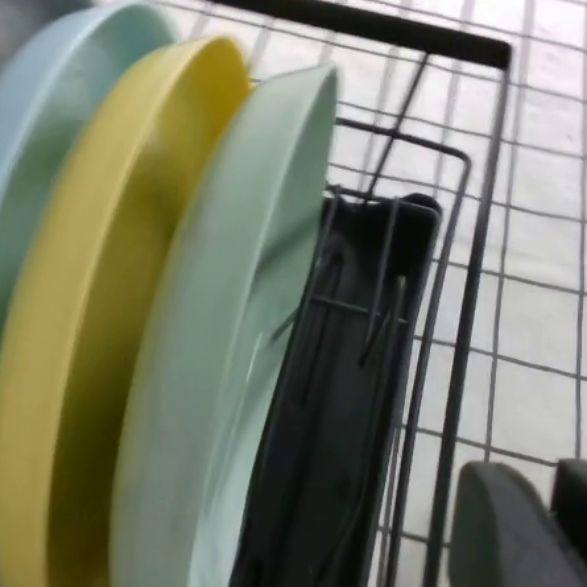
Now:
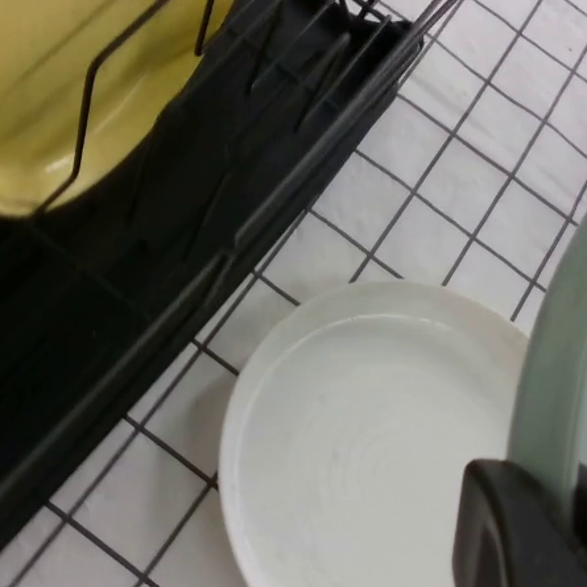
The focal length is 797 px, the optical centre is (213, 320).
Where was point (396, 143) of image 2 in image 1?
[453, 310]
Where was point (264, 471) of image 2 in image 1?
out of view
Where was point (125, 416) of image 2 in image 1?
out of view
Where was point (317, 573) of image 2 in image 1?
out of view
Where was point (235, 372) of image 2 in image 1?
out of view
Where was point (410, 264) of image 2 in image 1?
[532, 436]
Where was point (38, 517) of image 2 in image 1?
out of view
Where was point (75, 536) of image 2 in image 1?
out of view
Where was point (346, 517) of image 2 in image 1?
out of view
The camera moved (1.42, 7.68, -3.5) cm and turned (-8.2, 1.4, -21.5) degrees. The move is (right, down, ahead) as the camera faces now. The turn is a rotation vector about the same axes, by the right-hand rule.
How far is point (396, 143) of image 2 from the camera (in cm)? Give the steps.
In image 1: (453, 310)
Lens distortion: small
Corrected for the turn = (453, 310) rotated by (8.2, -1.4, 21.5) degrees = (441, 284)
Disparity in y = 284 - 143 = 141 px
Pixels from centre = 284 - 320 = -36 px
Depth = (focal length * move down - pixels from centre * move ahead) / disparity = (797 * 7.68 - (-36) * (-3.5)) / 141 = (6120.96 - 126) / 141 = 5994.96 / 141 = 42.5 cm
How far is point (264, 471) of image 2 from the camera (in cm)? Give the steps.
In image 1: out of view, so can't triangulate
Depth by eye ~ 33.8 cm
